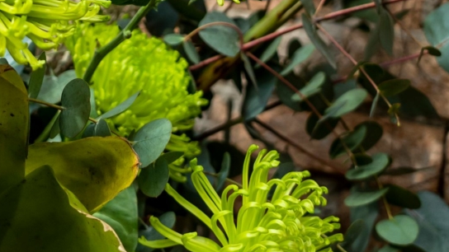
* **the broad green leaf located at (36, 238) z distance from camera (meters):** 0.587
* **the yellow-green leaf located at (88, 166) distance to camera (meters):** 0.591
